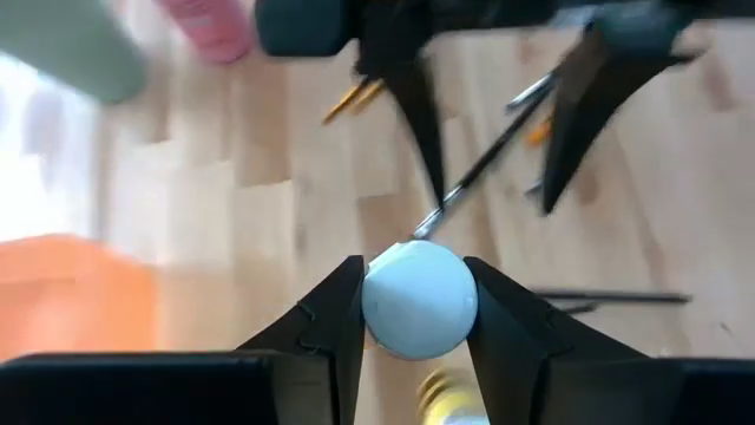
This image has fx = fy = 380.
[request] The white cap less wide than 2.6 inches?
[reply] Yes
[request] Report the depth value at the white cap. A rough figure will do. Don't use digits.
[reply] Three inches
